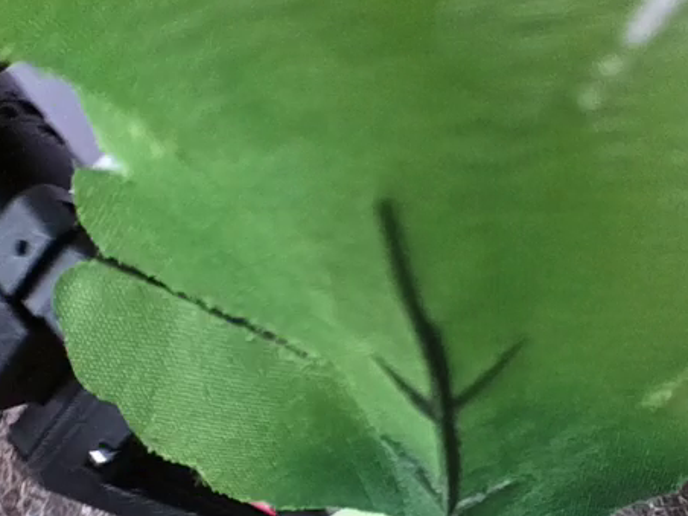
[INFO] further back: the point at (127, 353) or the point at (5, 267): the point at (5, 267)
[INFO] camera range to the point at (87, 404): 110 millimeters
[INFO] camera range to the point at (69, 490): 111 millimeters
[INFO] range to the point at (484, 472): 62 millimeters
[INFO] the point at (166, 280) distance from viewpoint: 63 millimeters
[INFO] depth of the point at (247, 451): 67 millimeters
